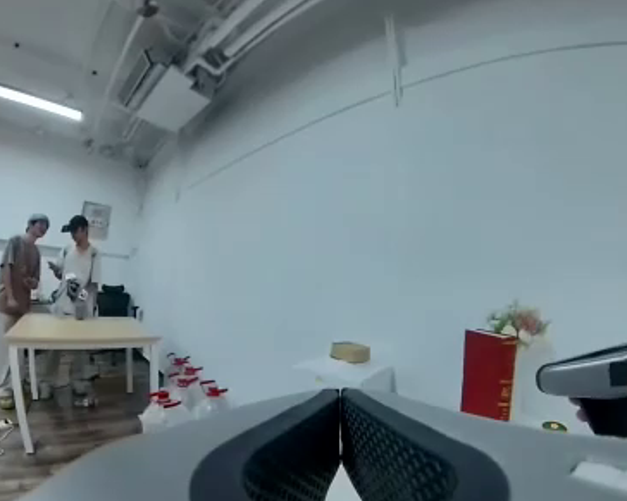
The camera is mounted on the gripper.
Operator: depth of the spot at pixel (157, 197)
Give it in centimeters. Tell me briefly.
Robot: The depth of the spot at pixel (157, 197) is 344.4 centimetres.
Operator: Can you see whether the spot at pixel (503, 369) or the spot at pixel (290, 262) is farther from the camera? Use a full sentence.
Robot: Comparing how far the spot at pixel (503, 369) and the spot at pixel (290, 262) are from the camera, the farther is the spot at pixel (290, 262).
Operator: how far behind the spot at pixel (529, 279), depth-wise, is the spot at pixel (371, 346)? Give it in centimeters. Use a full sentence.
Robot: The distance from the camera to the spot at pixel (371, 346) minus the distance to the spot at pixel (529, 279) comes out to 36.7 centimetres.
Operator: How far into the scene is the spot at pixel (193, 97), counting from the camera? Give it in centimeters. Use a full sentence.
Robot: The camera sees the spot at pixel (193, 97) at a depth of 226.7 centimetres.
Operator: What distance is the spot at pixel (574, 283) from the camera at? Give it in centimeters. Use a full sentence.
Robot: The camera is separated from the spot at pixel (574, 283) by 62.5 centimetres.
Operator: What distance separates the spot at pixel (290, 262) from the spot at pixel (371, 346)? Give it in centimeters. Reply in plain English.
Robot: Straight-line distance, the spot at pixel (290, 262) to the spot at pixel (371, 346): 66.8 centimetres.
Operator: distance between the spot at pixel (503, 369) and the spot at pixel (529, 279)? Give it in centimeters. Use a full sentence.
Robot: The straight-line distance between the spot at pixel (503, 369) and the spot at pixel (529, 279) is 41.2 centimetres.
